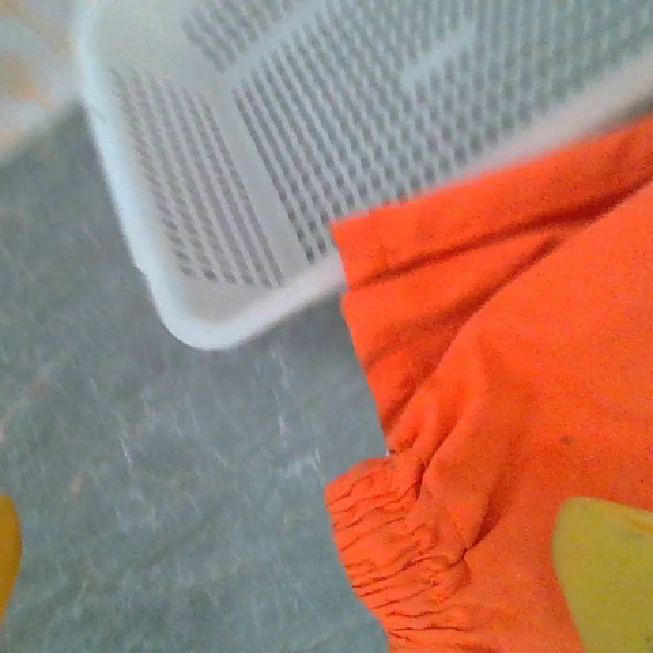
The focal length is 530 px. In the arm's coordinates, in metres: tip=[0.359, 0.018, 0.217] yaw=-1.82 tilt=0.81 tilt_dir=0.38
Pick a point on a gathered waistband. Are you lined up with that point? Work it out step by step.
Gathered waistband: at (403, 544)
Going straight down, the gripper lands at: (438, 472)
Gap right in the picture ~ -0.013 m
Gap up in the picture ~ -0.024 m
Picture right, in the arm's axes = (cos(yaw), sin(yaw)) = (cos(-1.82), sin(-1.82)) = (-0.247, -0.969)
Picture up, in the arm's axes = (-sin(yaw), cos(yaw)) = (0.969, -0.247)
Move = gap right * picture right + gap up * picture up = -0.013 * (-0.247, -0.969) + (-0.024) * (0.969, -0.247) = (-0.020, 0.019) m
Goal = tip + move = (0.359, 0.018) + (-0.020, 0.019) = (0.339, 0.037) m
Length of the move = sqrt((-0.020)**2 + 0.019**2) = 0.028 m
Lined up (within 0.02 m)? 0.028 >= 0.02, so no
